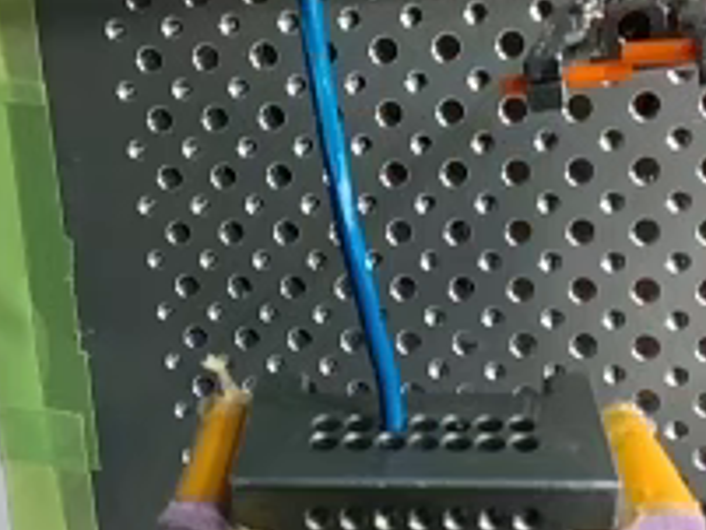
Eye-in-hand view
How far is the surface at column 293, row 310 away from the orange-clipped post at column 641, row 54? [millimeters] 230 mm.
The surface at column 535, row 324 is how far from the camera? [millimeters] 349 mm.
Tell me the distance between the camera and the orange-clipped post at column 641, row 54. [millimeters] 156 mm.
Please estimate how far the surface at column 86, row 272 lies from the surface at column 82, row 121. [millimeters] 56 mm.
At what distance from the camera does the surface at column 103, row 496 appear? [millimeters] 424 mm.
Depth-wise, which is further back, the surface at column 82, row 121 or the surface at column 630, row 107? The surface at column 82, row 121.
